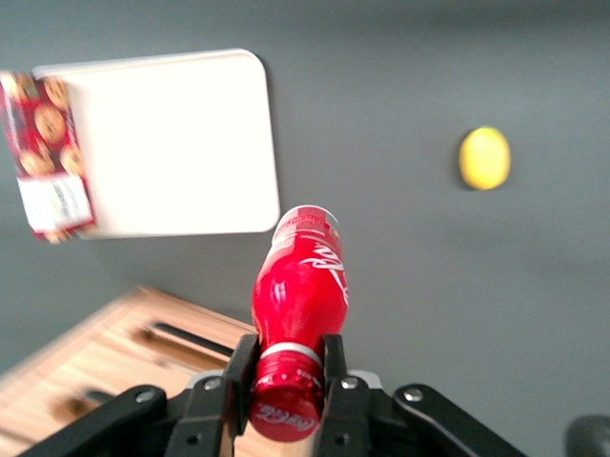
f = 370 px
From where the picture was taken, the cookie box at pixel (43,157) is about 51 centimetres away.
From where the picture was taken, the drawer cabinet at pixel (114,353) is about 50 centimetres away.
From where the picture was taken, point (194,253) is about 61 centimetres away.
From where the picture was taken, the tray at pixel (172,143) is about 56 centimetres away.
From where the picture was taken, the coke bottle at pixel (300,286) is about 16 centimetres away.
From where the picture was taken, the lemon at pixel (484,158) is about 49 centimetres away.
